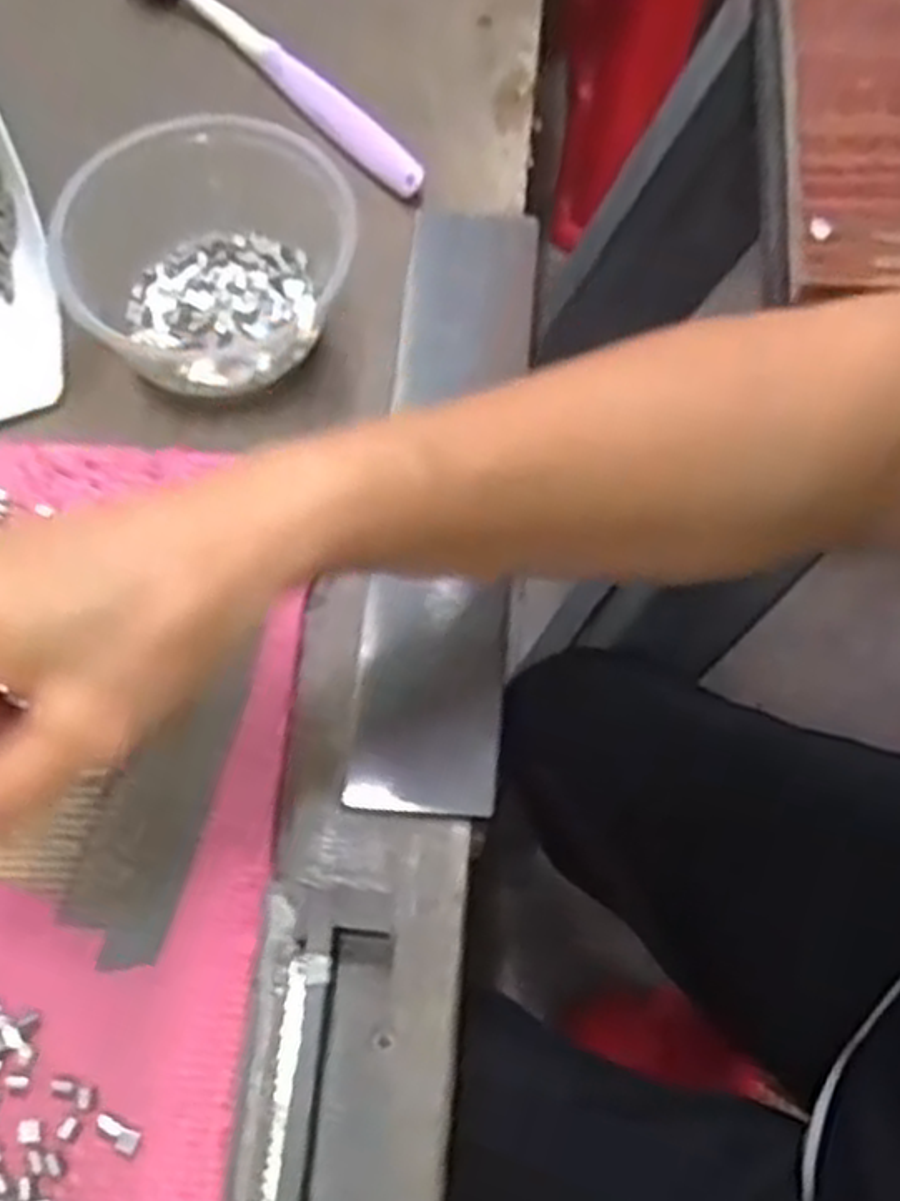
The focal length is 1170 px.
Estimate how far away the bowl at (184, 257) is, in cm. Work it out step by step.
Edge pixels: (48, 242), (358, 242)
Real size ≈ 11.5 cm
Size in the image = 358 - 48 = 310 px
Depth = focal length · real size / size in the image = 1170 · 11.5 / 310 = 43.4 cm
